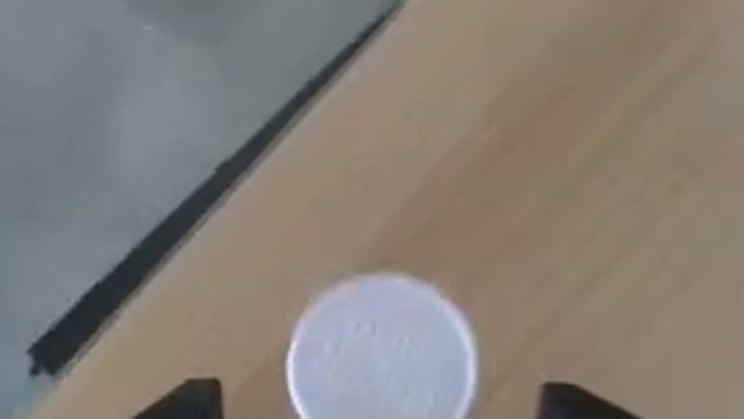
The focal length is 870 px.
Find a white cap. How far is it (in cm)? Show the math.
Pixel: (380, 348)
Endpoints: (289, 376), (476, 376)
Apparent size = 476 - 289 = 187 px
Actual size ~ 2.5 cm
Depth = focal length * actual size / apparent size = 870 * 2.5 / 187 = 11.6 cm
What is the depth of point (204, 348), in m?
0.185
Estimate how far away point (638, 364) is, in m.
0.173
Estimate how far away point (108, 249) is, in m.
1.309
